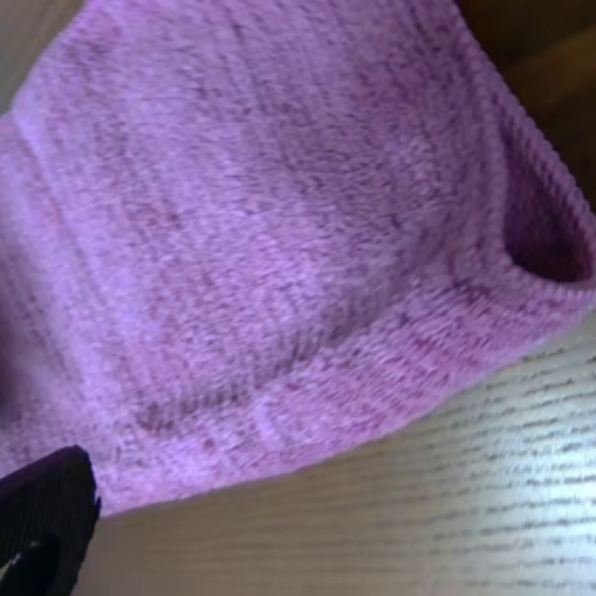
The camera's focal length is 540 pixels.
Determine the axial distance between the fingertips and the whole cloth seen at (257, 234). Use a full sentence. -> Ignoring sideways offset, the whole cloth seen at (257, 234) is ahead of the fingertips along the gripper's axis by 7.2 centimetres.
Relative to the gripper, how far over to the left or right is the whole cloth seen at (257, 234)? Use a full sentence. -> In the left-right direction, the whole cloth seen at (257, 234) is displaced from the claw by 2.6 centimetres left.
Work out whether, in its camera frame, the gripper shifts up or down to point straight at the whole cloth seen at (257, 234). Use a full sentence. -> In image space, the end effector points at the whole cloth seen at (257, 234) after moving up.
